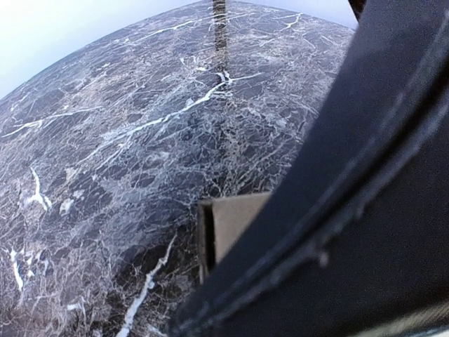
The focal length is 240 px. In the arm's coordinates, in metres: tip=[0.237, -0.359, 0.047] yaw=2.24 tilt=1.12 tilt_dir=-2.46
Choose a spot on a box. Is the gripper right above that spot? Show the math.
Box: at (223, 217)
Spot straight below the gripper: (224, 297)
Error right in the picture ≈ 0.001 m
Error up in the picture ≈ 0.009 m
Picture right, in the arm's axes = (cos(yaw), sin(yaw)) = (cos(2.24), sin(2.24)) = (-0.620, 0.784)
Picture up, in the arm's axes = (-sin(yaw), cos(yaw)) = (-0.784, -0.620)
Move = error right × picture right + error up × picture up = 0.001 × (-0.620, 0.784) + 0.009 × (-0.784, -0.620) = (-0.008, -0.005) m
Target = tip + move = (0.237, -0.359) + (-0.008, -0.005) = (0.229, -0.364) m
Distance to move = √((-0.008)² + (-0.005)²) = 0.009 m
Lined up (within 0.02 m)? 0.009 < 0.02, so yes
